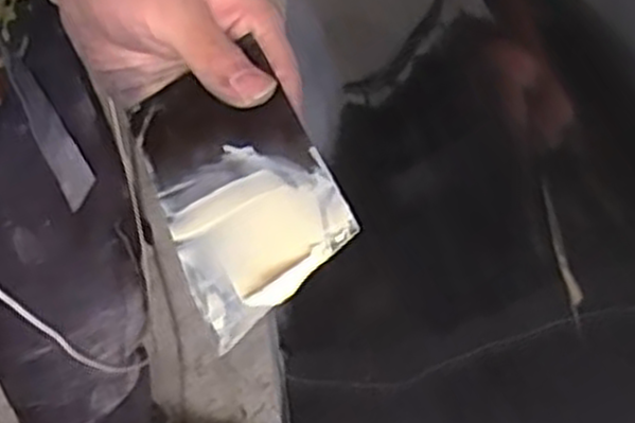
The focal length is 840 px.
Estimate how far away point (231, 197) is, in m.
0.334
